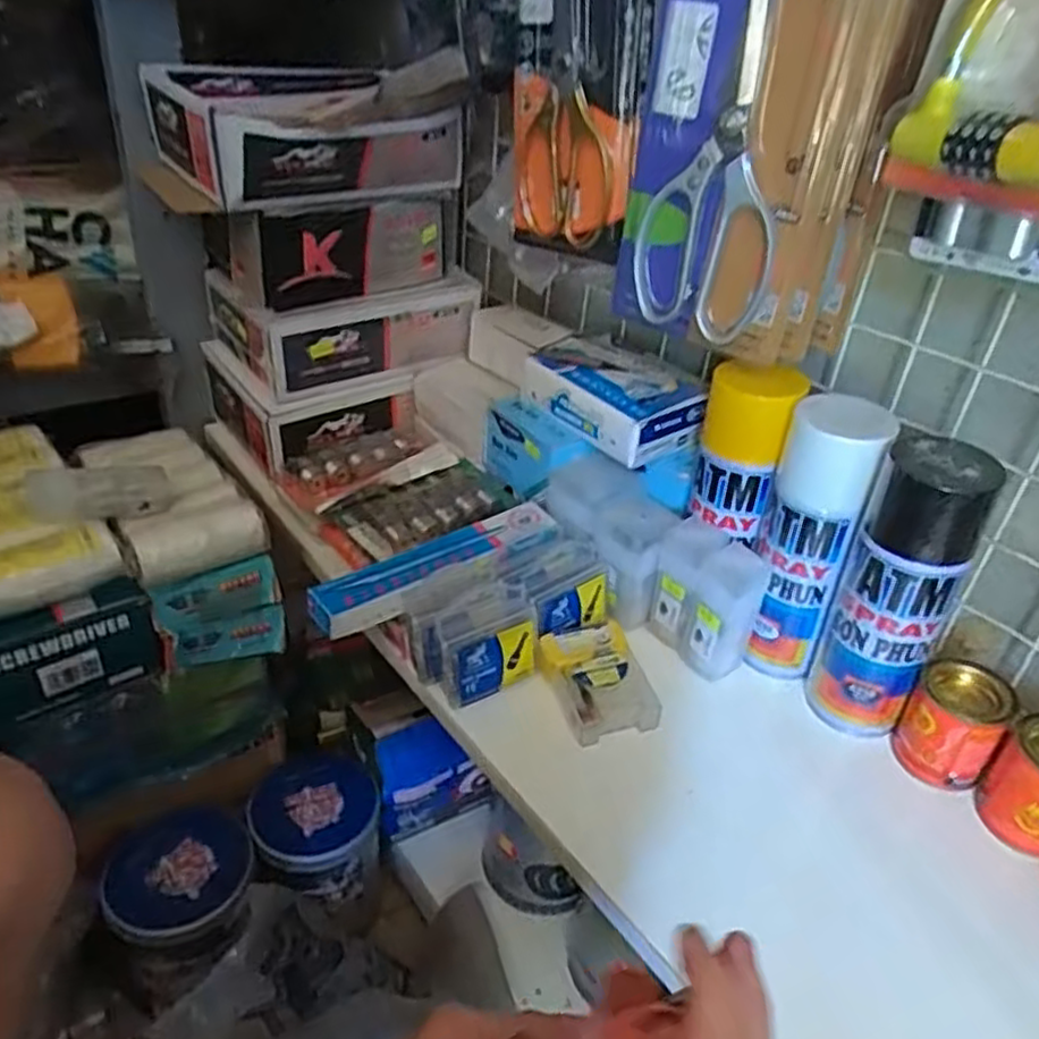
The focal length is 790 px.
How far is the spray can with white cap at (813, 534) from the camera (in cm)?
56.0
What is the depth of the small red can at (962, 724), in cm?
51.4
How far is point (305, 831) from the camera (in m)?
0.681
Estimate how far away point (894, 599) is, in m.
0.484
